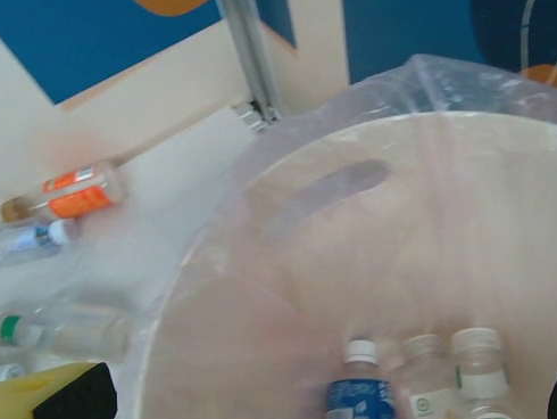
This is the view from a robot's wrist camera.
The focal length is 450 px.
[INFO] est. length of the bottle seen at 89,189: 16.4 cm
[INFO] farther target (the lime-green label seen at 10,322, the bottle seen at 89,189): The bottle
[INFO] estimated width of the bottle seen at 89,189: 5.5 cm
